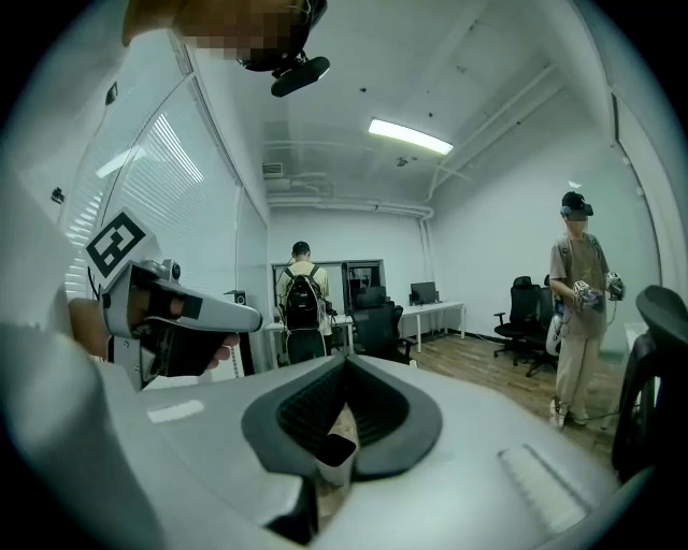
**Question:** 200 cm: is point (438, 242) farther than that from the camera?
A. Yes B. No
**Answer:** A

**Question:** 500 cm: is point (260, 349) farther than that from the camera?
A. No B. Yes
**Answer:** A

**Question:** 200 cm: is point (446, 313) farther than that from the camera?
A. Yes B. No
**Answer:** A

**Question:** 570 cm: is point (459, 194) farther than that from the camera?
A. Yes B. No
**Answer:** B

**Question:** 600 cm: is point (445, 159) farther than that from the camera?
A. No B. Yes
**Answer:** A

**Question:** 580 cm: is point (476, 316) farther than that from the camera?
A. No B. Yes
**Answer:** A

